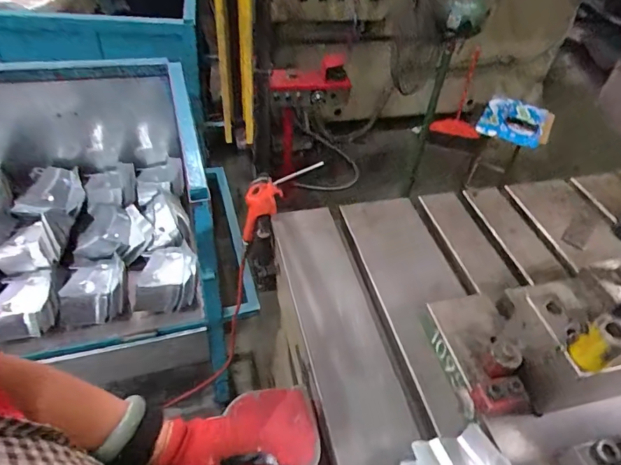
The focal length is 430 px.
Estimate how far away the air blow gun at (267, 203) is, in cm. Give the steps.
Edge pixels: (323, 161), (244, 245)
Physical size ≈ 21.3 cm
Apparent size = √((323 − 244)² + (245 − 161)²) = 115 px
Distance from the camera = focal length × physical size ÷ apparent size = 430 × 21.3 ÷ 115 = 79.6 cm
